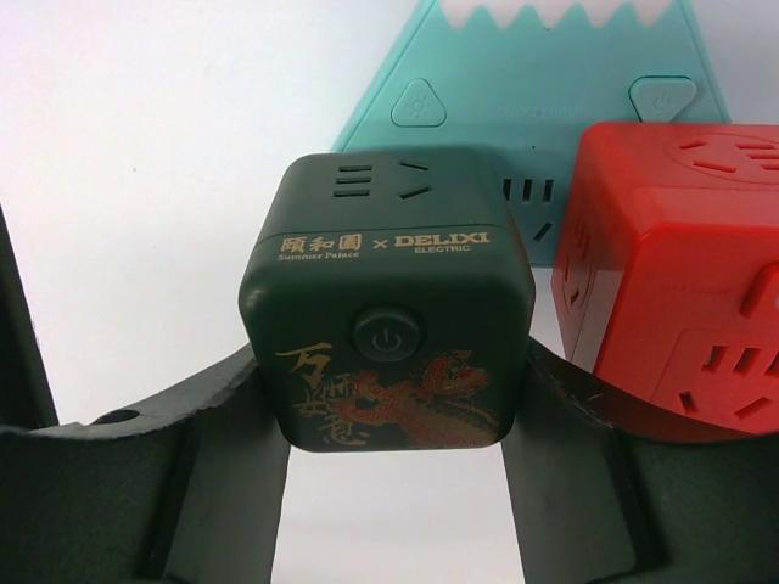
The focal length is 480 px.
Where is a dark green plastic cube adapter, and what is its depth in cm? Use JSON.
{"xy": [387, 329], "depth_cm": 8.9}
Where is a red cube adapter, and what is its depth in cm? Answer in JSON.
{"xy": [682, 268], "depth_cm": 8.8}
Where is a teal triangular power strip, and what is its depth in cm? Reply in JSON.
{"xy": [487, 85], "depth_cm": 13.5}
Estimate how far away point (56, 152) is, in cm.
20.1
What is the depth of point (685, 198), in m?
0.092
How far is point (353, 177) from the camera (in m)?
0.120
